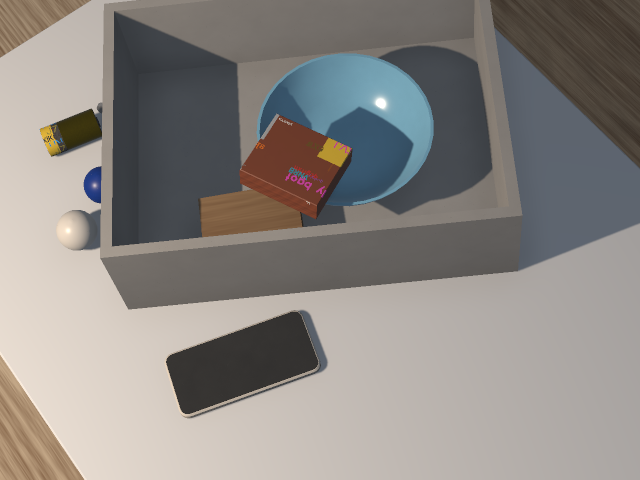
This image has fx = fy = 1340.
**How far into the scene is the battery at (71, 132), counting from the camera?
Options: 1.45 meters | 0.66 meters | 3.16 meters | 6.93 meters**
1.45 meters

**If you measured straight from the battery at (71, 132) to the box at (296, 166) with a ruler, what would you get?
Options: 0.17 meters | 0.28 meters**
0.28 meters

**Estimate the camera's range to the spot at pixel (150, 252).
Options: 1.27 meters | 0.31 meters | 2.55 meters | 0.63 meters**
1.27 meters

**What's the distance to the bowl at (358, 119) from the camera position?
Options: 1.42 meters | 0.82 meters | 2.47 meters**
1.42 meters

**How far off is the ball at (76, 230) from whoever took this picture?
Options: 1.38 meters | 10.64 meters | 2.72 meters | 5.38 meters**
1.38 meters

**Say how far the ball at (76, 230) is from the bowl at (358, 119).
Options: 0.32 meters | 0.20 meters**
0.32 meters

